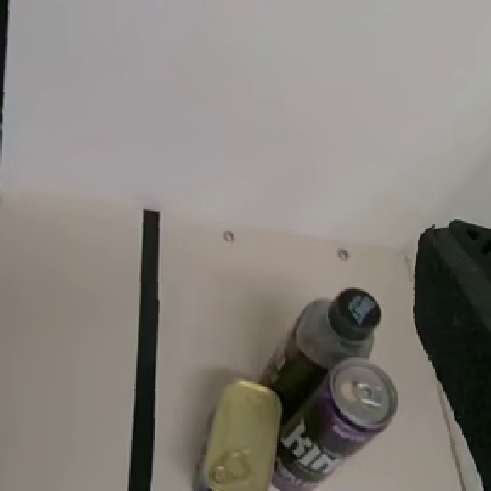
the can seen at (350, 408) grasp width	5.1cm
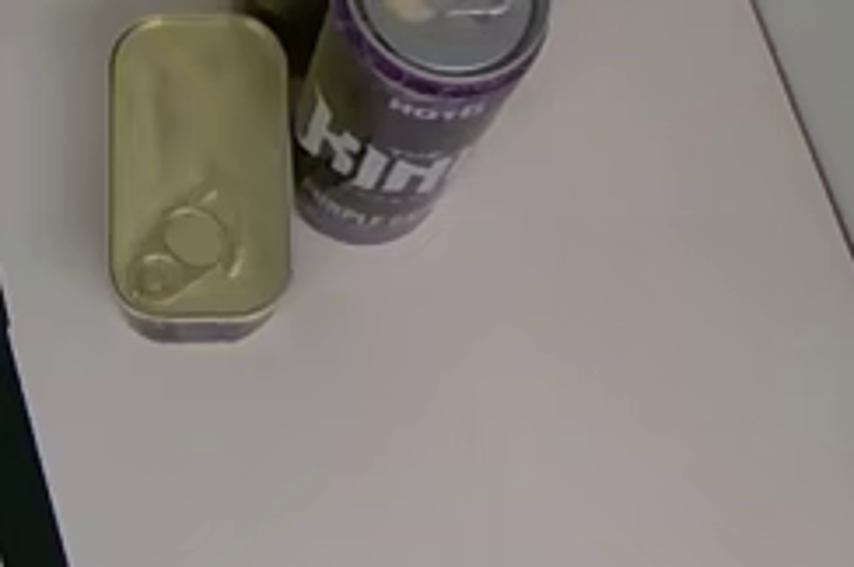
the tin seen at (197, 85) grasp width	5.4cm
